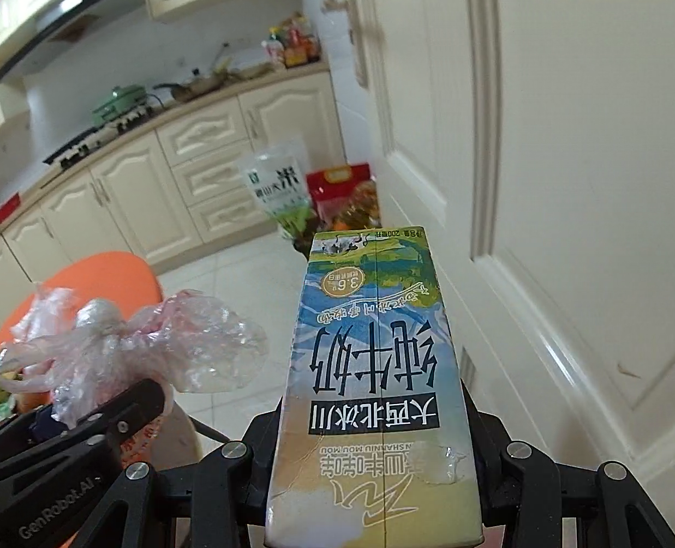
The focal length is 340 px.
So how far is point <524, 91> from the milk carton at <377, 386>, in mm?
~209 millimeters
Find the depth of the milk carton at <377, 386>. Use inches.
~3.5 inches
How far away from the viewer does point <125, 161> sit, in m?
~1.352 meters
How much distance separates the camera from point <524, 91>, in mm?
~175 millimeters
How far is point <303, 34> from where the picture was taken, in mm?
~1285 millimeters
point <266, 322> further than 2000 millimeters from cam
no
